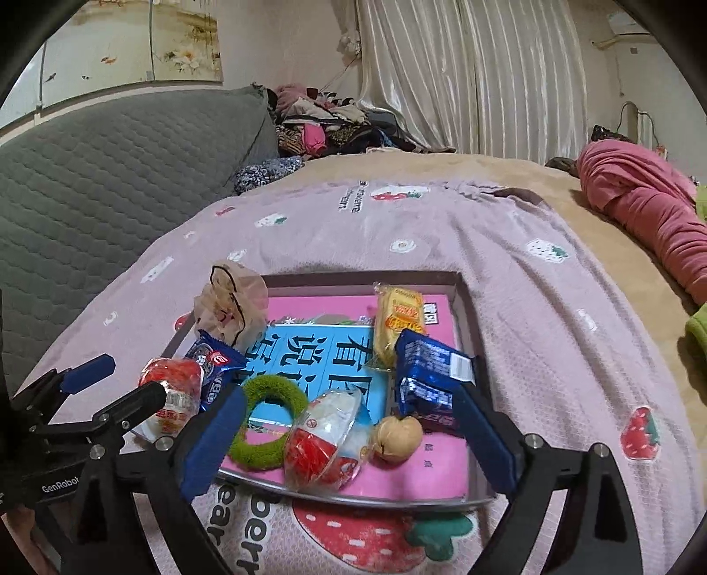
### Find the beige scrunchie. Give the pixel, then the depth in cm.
column 232, row 301, 25.9 centimetres

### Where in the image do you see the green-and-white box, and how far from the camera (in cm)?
No green-and-white box in view, so I can't say.

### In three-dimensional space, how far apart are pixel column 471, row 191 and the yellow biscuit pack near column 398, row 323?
51.4 centimetres.

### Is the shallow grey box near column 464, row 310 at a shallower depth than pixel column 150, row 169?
Yes.

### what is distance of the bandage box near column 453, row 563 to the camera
I don't see the bandage box anywhere in the frame.

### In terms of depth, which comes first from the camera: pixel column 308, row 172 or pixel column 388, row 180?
Pixel column 388, row 180.

